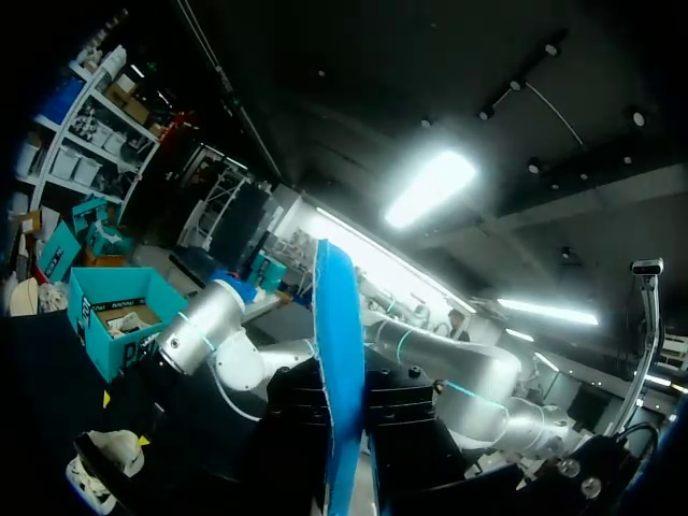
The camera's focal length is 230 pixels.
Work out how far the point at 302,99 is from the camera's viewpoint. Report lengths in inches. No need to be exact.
The point at 302,99 sits about 84 inches away.
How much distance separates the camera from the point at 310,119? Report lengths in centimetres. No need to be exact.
That's 242 centimetres.
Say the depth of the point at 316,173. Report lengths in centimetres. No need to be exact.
I'd say 351 centimetres.
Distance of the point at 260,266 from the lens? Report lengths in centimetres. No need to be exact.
224 centimetres.
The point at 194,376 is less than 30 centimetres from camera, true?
No
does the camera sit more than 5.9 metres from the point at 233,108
No
